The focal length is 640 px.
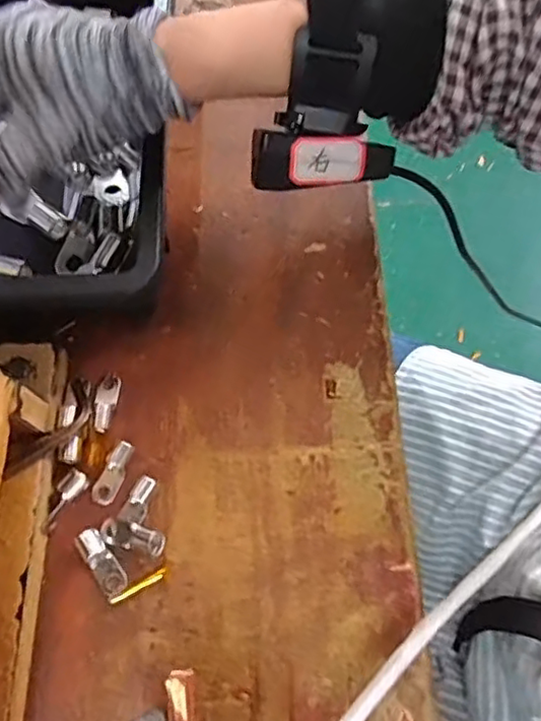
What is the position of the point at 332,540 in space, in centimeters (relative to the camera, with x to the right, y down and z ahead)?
(3.0, 8.7, 31.2)

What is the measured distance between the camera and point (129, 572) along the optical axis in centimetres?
31.0

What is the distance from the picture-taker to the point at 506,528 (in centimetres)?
47.7

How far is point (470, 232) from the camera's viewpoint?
1.124 meters

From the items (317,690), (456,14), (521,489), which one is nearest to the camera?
(456,14)

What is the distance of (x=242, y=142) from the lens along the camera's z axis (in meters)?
0.390

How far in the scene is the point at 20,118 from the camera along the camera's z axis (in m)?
0.271

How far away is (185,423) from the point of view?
13.17 inches

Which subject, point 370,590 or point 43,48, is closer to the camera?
point 43,48

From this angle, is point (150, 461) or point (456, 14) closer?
point (456, 14)

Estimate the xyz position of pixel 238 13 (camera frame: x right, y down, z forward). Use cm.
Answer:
(-1.4, -15.0, 27.8)

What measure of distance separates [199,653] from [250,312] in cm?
17.2

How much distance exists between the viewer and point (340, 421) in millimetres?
332

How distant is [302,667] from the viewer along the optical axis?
11.54 inches

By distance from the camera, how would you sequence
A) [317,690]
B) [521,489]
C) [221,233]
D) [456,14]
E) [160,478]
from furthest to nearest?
1. [521,489]
2. [221,233]
3. [160,478]
4. [317,690]
5. [456,14]

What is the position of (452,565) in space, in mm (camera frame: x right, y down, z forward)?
(144, 162, 511)

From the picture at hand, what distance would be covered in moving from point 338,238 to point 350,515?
0.512ft

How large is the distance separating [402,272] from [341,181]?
0.764 meters

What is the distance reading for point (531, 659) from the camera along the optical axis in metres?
0.366

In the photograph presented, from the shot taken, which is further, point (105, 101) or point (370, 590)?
point (370, 590)

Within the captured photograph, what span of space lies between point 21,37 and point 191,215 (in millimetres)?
133

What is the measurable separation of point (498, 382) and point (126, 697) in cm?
39.5

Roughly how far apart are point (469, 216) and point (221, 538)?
935 mm
